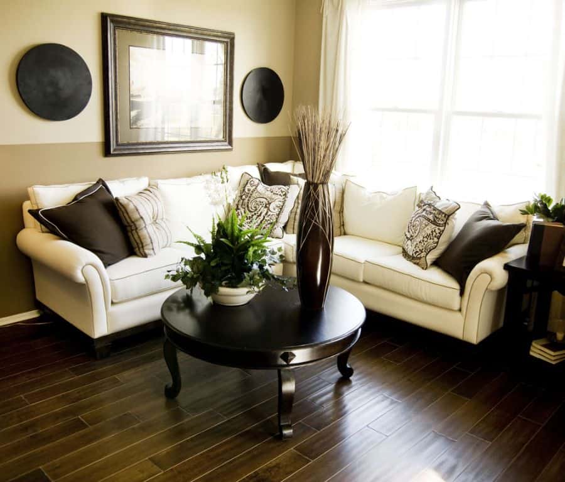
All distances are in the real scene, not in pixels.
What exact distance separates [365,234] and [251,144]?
1.48 m

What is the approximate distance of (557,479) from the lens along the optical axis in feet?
7.72

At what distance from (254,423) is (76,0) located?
9.74ft

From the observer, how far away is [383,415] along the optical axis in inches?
110

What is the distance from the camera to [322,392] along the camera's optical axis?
3000 millimetres

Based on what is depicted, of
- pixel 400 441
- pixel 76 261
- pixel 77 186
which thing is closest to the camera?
pixel 400 441

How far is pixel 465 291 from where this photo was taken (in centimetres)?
332

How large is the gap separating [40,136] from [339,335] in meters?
2.47

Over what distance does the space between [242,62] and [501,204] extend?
251cm

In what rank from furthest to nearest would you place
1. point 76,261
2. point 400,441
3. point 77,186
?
point 77,186, point 76,261, point 400,441

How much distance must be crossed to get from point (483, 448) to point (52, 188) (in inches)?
114

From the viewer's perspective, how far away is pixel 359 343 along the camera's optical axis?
3.66m

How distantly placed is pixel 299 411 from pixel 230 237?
0.95 metres

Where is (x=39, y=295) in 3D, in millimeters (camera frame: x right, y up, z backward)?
(-1657, -373, -3775)

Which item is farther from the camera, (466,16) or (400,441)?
(466,16)

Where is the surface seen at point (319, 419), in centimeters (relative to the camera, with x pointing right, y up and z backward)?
(19, -88, -274)

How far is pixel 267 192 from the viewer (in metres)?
4.31

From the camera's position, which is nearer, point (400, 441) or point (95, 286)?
point (400, 441)

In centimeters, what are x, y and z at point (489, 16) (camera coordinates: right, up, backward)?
(150, 163, -401)

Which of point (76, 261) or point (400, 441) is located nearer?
point (400, 441)

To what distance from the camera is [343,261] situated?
3924 mm

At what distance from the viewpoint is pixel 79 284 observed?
3215mm

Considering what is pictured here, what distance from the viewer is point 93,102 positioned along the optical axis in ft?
12.9
